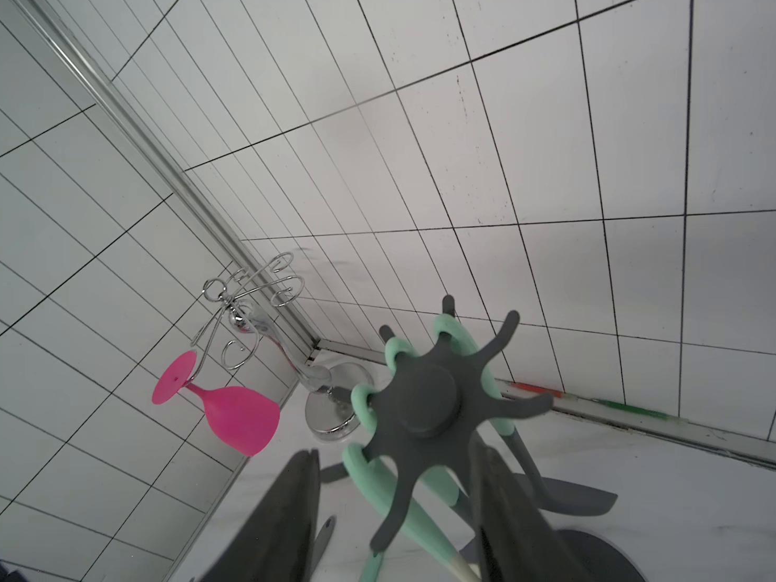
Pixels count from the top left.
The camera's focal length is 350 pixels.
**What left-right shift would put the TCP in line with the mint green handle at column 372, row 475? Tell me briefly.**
Looks like 0.3 inches left.

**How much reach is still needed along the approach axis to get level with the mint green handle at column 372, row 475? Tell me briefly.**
The mint green handle at column 372, row 475: 1.2 inches.

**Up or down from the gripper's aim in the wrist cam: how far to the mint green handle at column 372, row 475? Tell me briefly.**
Just 1.8 inches down.

